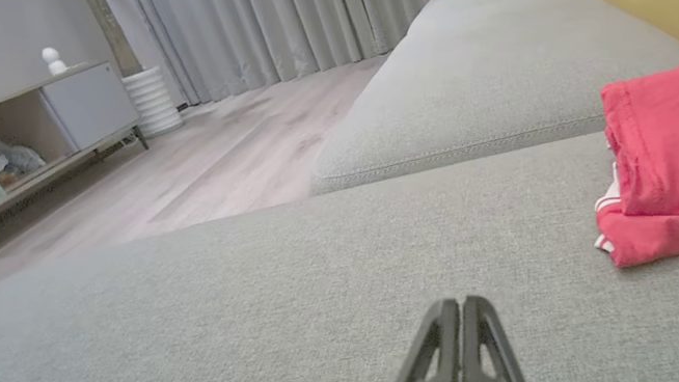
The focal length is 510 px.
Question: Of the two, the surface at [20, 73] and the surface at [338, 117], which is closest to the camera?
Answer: The surface at [338, 117]

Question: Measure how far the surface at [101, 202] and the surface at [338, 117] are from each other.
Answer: 42.0 in

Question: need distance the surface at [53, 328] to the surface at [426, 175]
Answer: 11.9 in

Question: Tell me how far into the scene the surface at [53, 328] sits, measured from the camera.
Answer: 16.0 in

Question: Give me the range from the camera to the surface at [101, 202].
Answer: 96.1 in

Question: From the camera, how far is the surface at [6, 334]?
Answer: 16.9 in

